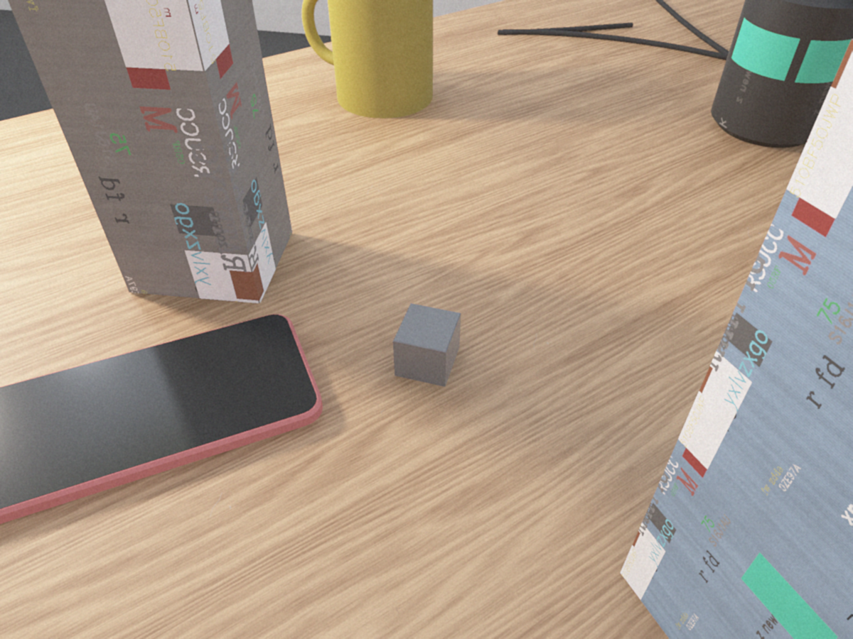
| nearest to cam (the spot at pixel (x=698, y=428)|the spot at pixel (x=222, y=356)) | The spot at pixel (x=698, y=428) |
| distance from the block near (x=426, y=344) to the spot at pixel (x=819, y=108) | 348 mm |
| the block near (x=426, y=344) z-depth | 304 mm |
| the spot at pixel (x=78, y=363) distance to camera | 330 mm |
| camera-to-spot at pixel (x=819, y=108) distance | 457 mm |
| the spot at pixel (x=58, y=442) camera depth | 285 mm |
